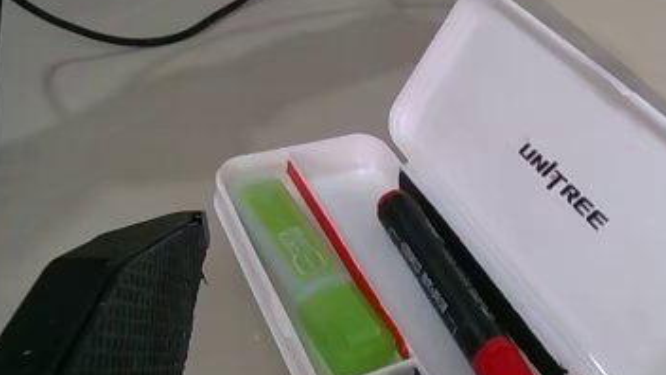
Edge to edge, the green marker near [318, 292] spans three centimetres.
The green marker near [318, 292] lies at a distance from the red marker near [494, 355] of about seven centimetres.
